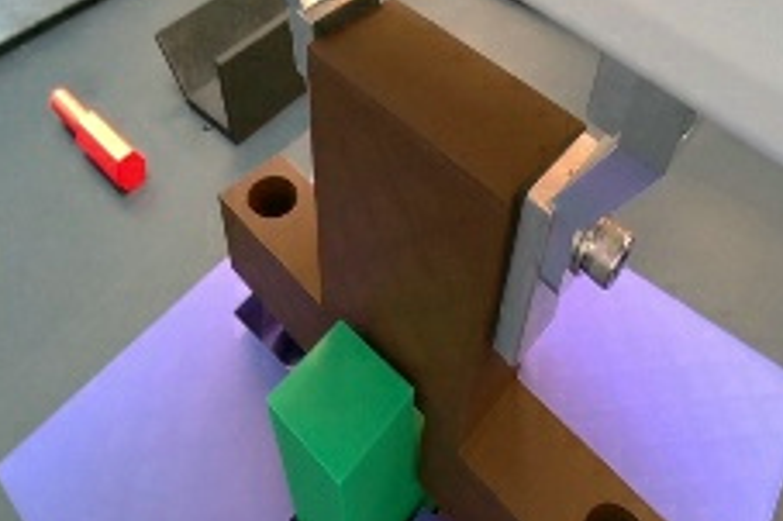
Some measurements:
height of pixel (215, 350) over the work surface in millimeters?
53 mm
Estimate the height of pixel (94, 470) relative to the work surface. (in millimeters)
54 mm
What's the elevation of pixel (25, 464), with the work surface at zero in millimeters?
54 mm
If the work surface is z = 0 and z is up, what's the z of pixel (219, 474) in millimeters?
54 mm
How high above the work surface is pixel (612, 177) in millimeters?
170 mm
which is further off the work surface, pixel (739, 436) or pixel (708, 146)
Pixel (739, 436)
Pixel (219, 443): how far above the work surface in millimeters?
53 mm
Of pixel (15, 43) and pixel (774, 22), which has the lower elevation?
Pixel (15, 43)
